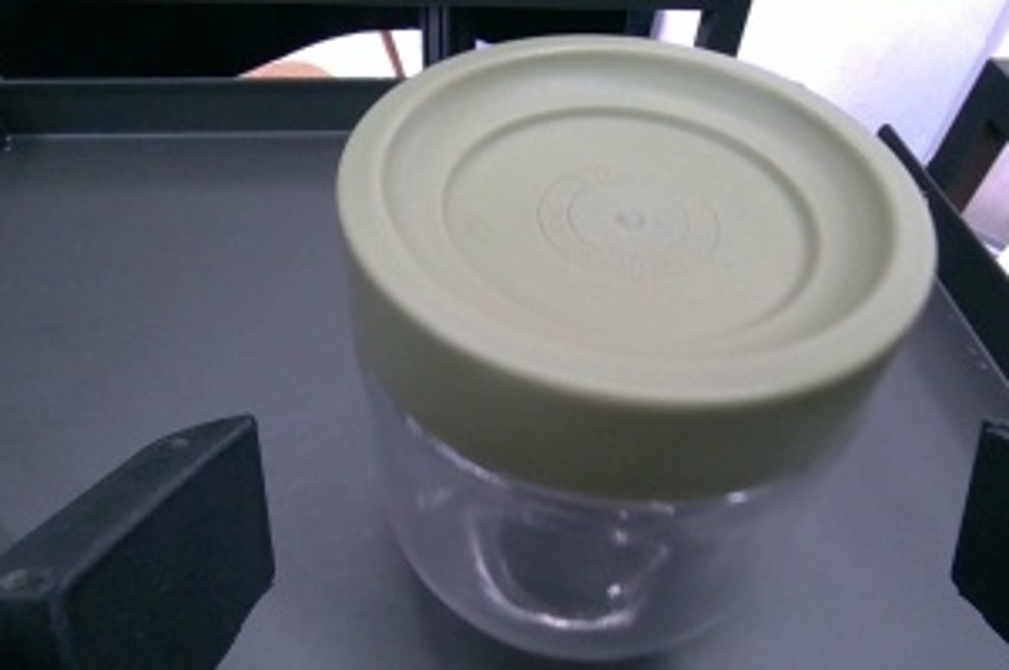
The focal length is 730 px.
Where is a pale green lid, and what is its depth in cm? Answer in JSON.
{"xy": [638, 229], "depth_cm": 10.0}
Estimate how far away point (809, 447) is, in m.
0.09
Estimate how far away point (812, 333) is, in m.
0.09
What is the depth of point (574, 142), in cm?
11.1
